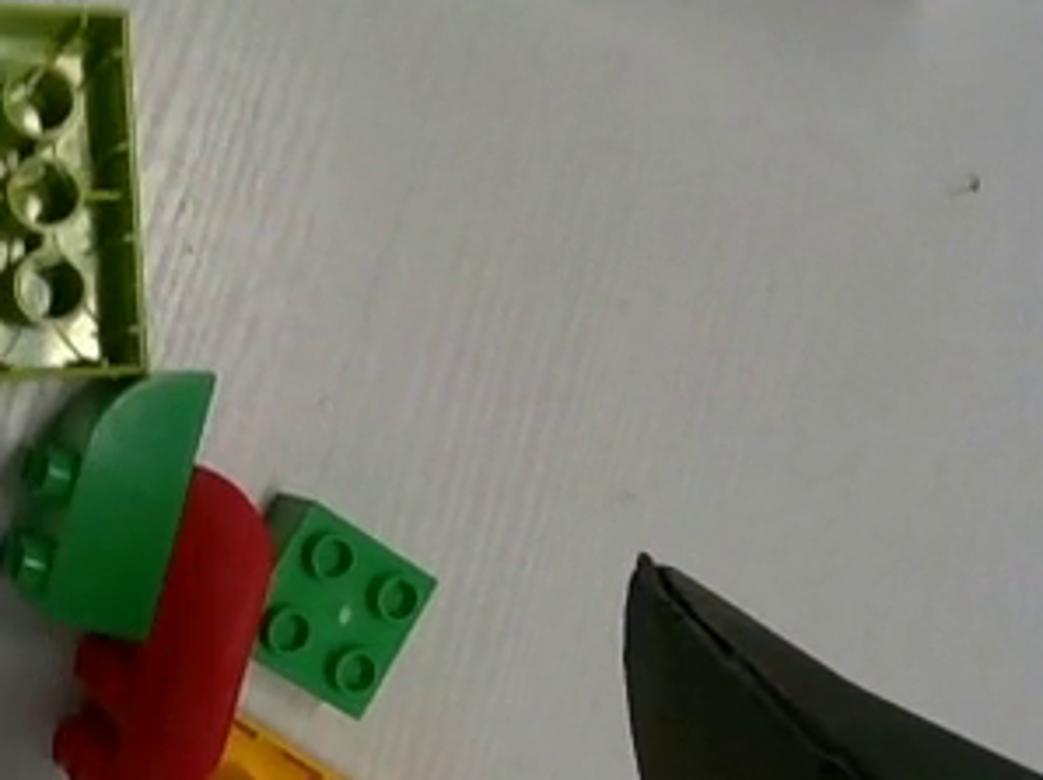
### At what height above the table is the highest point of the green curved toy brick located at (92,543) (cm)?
3.1cm

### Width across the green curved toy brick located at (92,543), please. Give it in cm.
2.9cm

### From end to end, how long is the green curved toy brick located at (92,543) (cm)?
4.2cm

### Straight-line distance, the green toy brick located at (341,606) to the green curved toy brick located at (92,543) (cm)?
5.4cm

